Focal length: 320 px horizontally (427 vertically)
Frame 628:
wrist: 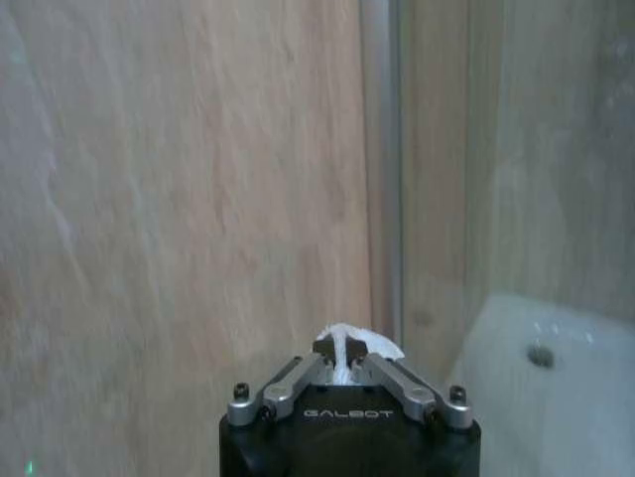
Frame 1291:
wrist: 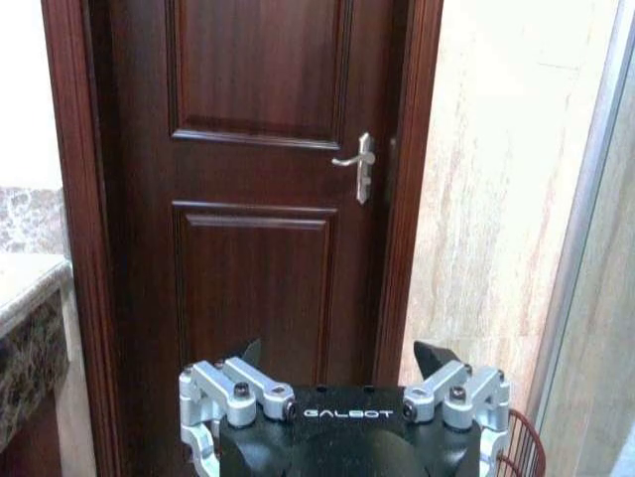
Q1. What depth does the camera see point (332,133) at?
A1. From where the picture was taken, point (332,133) is about 82.5 cm away.

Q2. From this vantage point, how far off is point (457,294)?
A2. Point (457,294) is at a depth of 87.8 cm.

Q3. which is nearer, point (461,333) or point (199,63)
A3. Depth-wise, of point (461,333) and point (199,63), the nearer is point (199,63).

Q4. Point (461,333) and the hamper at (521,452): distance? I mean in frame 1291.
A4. The segment joining point (461,333) and the hamper at (521,452) has a length of 38.3 cm.

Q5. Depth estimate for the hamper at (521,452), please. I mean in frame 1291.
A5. The depth of the hamper at (521,452) is 99.4 cm.

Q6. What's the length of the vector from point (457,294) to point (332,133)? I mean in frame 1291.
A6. The estimated distance from point (332,133) to point (457,294) is 47.1 cm.

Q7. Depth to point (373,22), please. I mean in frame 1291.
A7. The camera sees point (373,22) at a depth of 77.8 cm.

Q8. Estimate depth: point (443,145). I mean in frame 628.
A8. Measured from the camera, point (443,145) is 38.7 cm away.

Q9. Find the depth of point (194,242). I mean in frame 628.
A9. The camera sees point (194,242) at a depth of 25.4 cm.

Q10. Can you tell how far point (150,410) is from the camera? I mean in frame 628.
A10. The range from the camera to point (150,410) is 24.1 cm.

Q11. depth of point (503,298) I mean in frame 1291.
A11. The distance from the camera to point (503,298) is 90.5 cm.

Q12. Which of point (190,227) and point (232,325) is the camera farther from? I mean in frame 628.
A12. From the camera's viewpoint, the farther of point (190,227) and point (232,325) is point (232,325).

